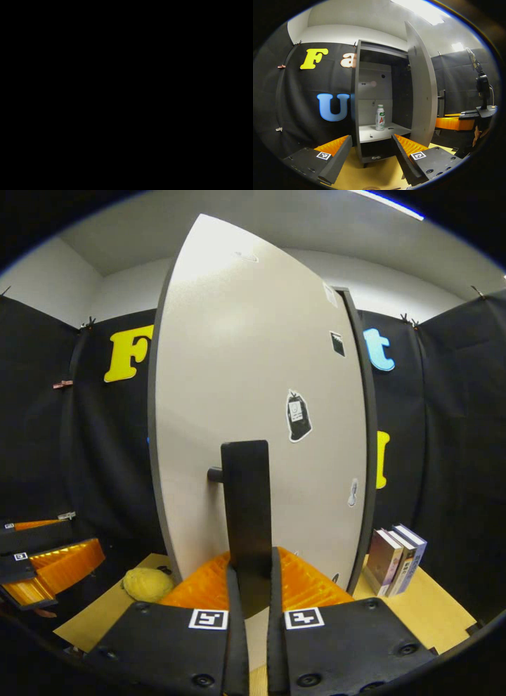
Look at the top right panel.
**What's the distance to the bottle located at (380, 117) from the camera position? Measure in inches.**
Approximately 21.7 inches

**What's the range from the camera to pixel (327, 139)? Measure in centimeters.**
Approximately 61.7 centimeters

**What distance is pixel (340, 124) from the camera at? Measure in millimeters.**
Approximately 709 millimeters

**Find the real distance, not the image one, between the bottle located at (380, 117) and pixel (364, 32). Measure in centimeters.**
Approximately 142.4 centimeters

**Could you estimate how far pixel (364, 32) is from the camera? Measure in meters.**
Approximately 1.010 meters

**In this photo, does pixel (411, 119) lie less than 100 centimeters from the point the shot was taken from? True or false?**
True

